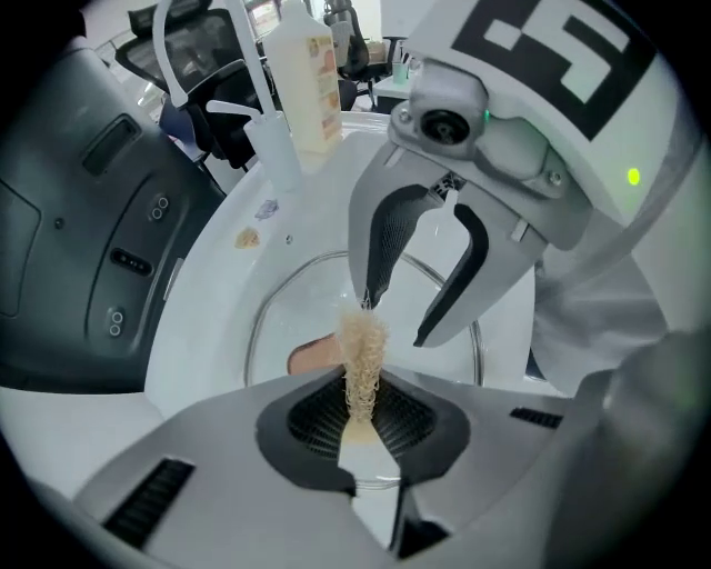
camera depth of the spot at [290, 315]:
24.3 centimeters.
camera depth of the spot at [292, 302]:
25.2 centimeters.
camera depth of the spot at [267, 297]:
24.4 centimeters.
